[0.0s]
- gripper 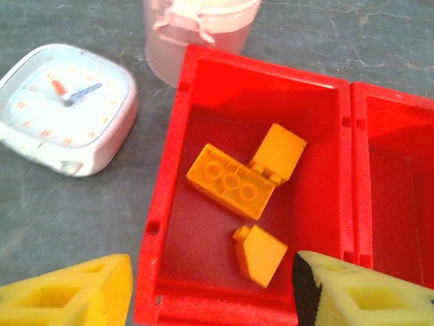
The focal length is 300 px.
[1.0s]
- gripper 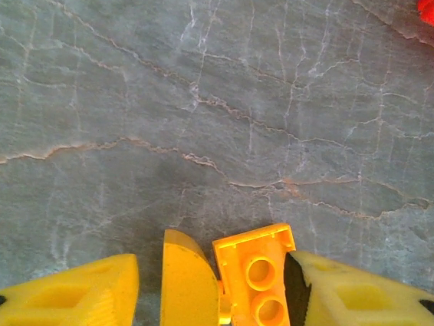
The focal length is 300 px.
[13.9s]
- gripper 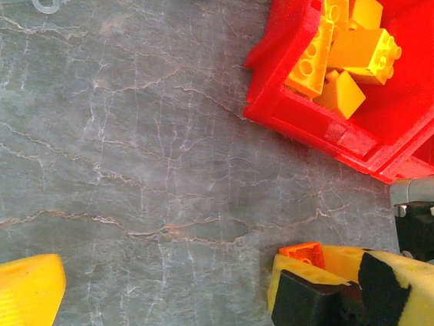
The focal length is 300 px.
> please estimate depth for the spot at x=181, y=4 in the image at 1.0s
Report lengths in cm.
approximately 13.7 cm
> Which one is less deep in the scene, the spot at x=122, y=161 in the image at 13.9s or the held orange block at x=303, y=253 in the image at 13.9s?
the spot at x=122, y=161 in the image at 13.9s
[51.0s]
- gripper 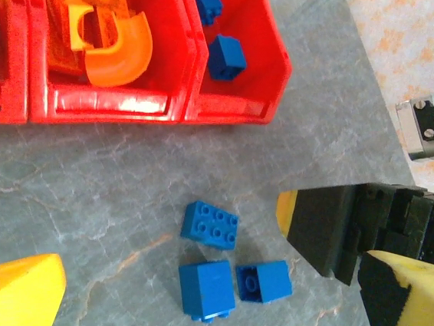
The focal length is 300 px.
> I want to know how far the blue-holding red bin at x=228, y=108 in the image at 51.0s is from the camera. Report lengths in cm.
approximately 30.2 cm
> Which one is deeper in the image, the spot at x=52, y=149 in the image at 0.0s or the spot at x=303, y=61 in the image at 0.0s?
the spot at x=303, y=61 in the image at 0.0s
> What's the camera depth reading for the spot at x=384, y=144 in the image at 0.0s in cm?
approximately 28.0 cm
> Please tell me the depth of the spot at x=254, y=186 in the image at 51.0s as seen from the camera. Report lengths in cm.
approximately 34.4 cm
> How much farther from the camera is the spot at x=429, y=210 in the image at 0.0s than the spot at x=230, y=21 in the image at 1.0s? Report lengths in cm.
12.7 cm
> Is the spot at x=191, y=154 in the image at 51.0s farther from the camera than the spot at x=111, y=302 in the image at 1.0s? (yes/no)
yes
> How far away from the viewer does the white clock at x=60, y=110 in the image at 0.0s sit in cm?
approximately 21.7 cm
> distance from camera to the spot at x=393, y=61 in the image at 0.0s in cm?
approximately 33.9 cm
